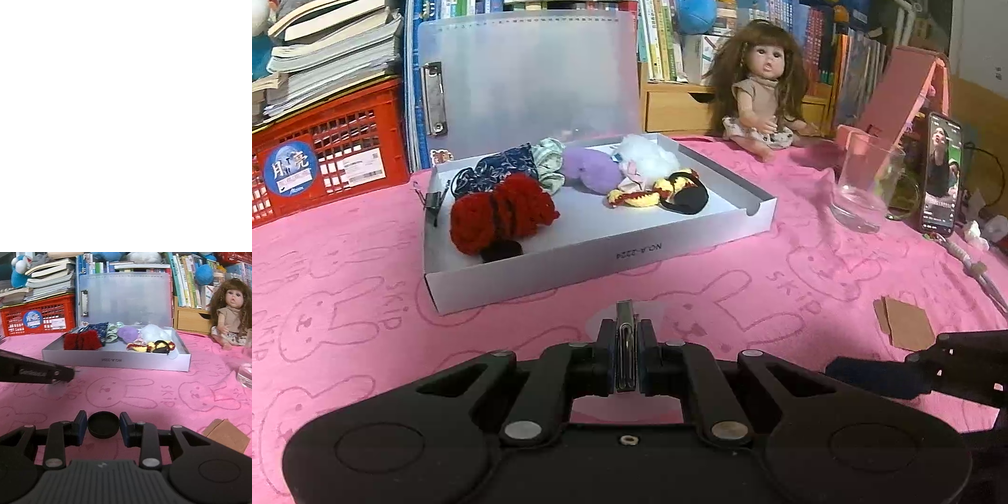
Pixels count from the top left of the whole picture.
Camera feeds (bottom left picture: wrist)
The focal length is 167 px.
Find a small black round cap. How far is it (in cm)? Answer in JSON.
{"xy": [103, 430], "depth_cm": 13.9}
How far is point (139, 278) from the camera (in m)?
0.49
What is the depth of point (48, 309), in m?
0.59
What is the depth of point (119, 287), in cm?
51.5
